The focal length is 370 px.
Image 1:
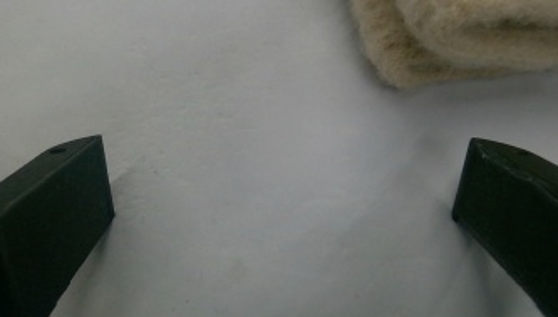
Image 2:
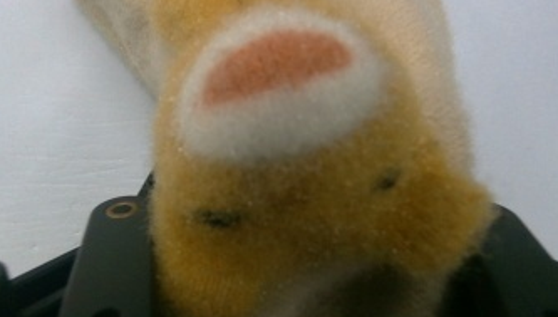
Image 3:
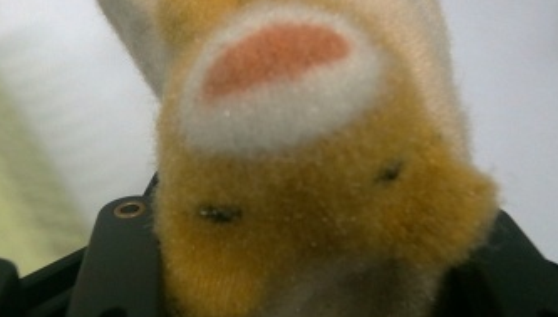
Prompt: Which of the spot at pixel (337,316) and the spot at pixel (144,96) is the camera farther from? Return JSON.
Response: {"answer": "spot at pixel (144,96)"}

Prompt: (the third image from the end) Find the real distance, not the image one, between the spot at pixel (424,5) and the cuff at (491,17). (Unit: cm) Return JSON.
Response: {"answer_cm": 1.4}

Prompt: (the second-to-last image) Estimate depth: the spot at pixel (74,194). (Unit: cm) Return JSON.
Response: {"answer_cm": 10.6}

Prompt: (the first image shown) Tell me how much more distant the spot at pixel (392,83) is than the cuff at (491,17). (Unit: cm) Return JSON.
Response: {"answer_cm": 2.7}

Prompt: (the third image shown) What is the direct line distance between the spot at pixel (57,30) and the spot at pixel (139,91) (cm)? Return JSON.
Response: {"answer_cm": 8.0}

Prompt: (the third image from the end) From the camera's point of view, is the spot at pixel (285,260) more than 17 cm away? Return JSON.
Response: {"answer": false}

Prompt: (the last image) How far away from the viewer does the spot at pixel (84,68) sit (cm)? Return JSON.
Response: {"answer_cm": 24.5}

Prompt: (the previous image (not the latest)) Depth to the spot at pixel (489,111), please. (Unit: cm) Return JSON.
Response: {"answer_cm": 12.3}

